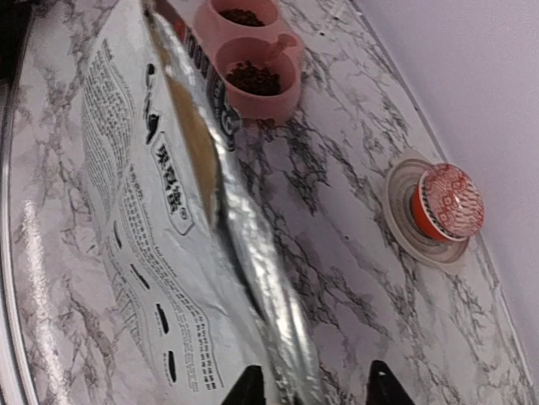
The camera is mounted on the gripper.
Along where the gripper points, the separation between its tips and the pink double bowl near <289, 97> is 43.6 cm.
Laterally, the pink double bowl near <289, 97> lies away from the gripper tips by 2.9 cm left.
